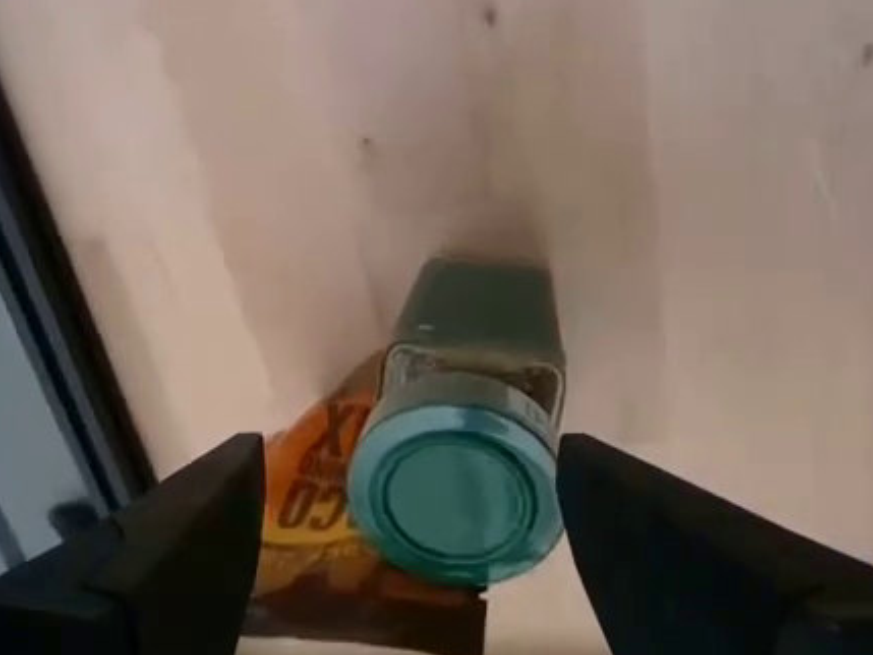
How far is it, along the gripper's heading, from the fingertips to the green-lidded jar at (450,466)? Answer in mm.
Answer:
17 mm
